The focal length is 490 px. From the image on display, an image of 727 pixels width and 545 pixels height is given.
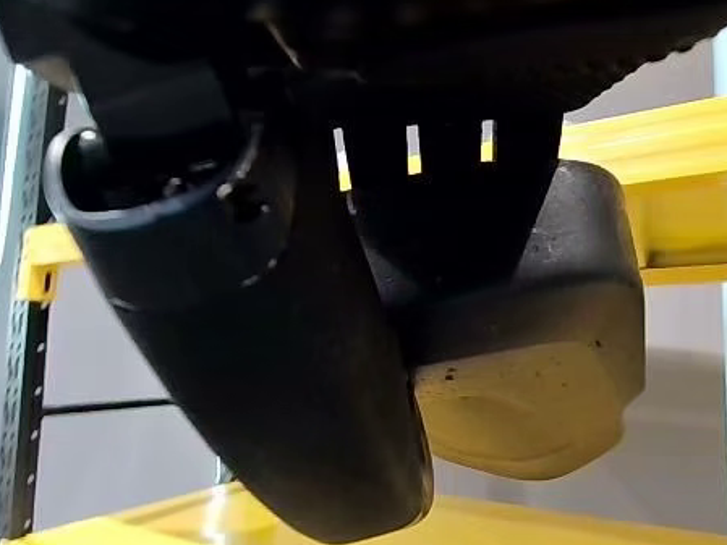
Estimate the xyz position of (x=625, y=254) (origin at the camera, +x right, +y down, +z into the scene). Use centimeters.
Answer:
(5.0, -0.3, 9.0)

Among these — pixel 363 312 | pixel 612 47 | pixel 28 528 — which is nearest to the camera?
pixel 612 47

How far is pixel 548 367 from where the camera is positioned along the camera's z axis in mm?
90

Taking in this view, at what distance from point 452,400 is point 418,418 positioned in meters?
0.021

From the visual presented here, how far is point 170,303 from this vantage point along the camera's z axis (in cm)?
6.3

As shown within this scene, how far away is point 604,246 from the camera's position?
89 mm

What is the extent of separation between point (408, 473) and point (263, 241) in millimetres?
57

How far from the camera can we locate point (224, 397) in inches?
2.79

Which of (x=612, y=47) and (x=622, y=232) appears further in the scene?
(x=622, y=232)

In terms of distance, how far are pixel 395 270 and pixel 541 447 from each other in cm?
6.8

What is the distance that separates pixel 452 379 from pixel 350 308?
1.26 inches

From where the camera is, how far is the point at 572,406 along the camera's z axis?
0.347ft

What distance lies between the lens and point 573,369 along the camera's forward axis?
3.62 inches

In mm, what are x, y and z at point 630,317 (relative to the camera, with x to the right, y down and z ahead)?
(50, 8, 88)

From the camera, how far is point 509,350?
3.34 inches

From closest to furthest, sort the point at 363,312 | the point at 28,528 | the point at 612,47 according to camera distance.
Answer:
the point at 612,47 < the point at 363,312 < the point at 28,528

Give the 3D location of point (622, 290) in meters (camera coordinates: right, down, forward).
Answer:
(0.047, 0.003, 0.085)

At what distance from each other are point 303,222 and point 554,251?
49mm

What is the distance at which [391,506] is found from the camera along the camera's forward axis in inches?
3.67

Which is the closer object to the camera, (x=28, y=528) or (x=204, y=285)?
(x=204, y=285)

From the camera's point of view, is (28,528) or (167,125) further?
(28,528)

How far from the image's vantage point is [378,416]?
0.080 metres

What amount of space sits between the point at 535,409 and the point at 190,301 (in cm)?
8.0
